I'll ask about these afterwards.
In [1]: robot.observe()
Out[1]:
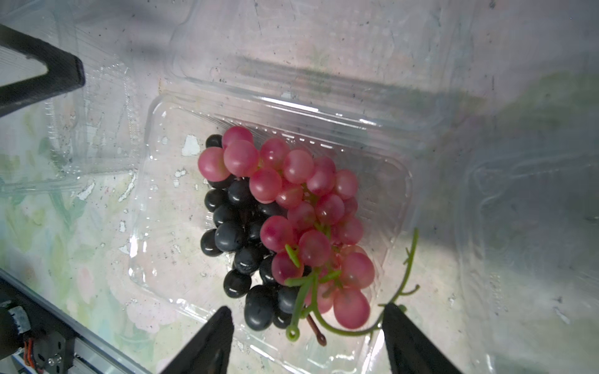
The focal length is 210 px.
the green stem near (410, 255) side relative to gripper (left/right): right
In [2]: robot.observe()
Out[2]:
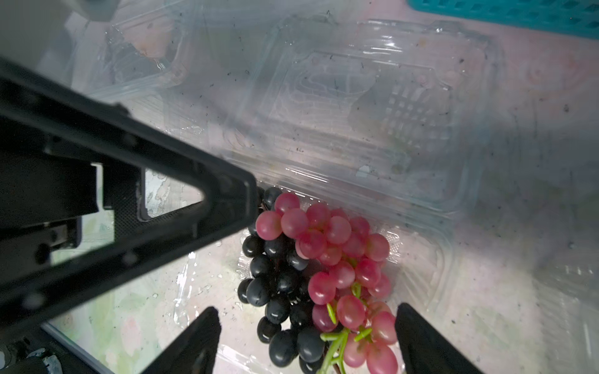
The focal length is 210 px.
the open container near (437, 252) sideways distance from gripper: right by 0.107 meters
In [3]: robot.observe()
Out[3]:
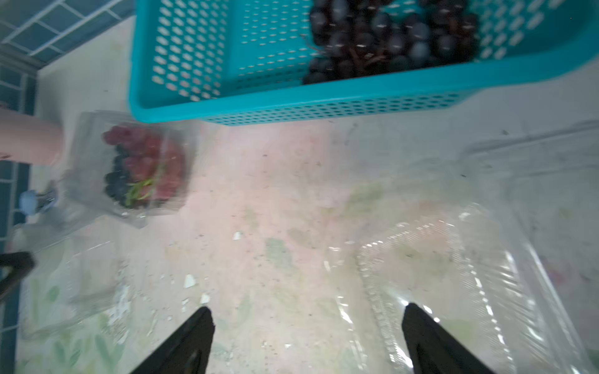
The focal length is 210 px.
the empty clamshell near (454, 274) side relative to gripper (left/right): right
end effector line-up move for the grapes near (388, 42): right by 0.080 meters, then up by 0.116 meters
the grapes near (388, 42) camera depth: 0.194 meters
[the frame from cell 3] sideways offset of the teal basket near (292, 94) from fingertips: left by 0.007 meters
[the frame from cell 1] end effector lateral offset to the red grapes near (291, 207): left by 0.006 meters
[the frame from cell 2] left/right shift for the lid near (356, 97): right by 0.047 meters
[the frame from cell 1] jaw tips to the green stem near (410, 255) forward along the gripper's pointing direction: 0.054 meters
